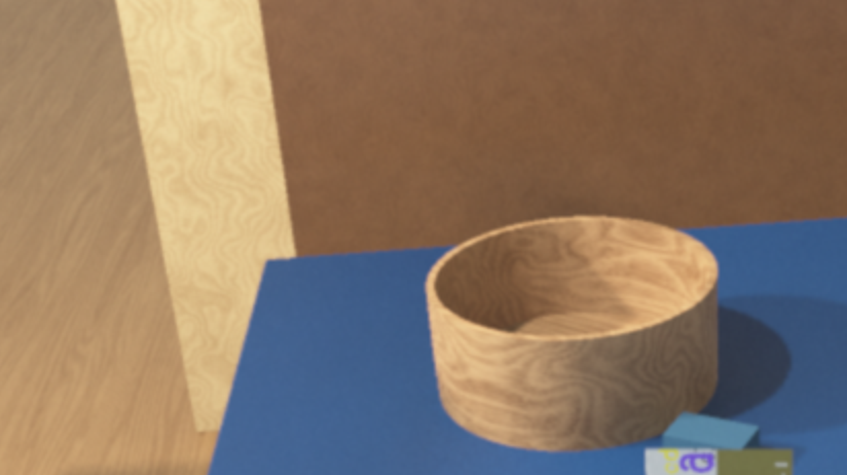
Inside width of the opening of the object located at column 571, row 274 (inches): 5.2 inches
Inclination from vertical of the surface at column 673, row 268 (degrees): 0°
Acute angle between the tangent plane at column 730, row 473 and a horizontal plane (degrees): 90°
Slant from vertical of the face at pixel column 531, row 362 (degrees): 0°
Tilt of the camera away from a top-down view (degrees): 67°
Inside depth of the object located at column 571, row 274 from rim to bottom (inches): 2.1 inches
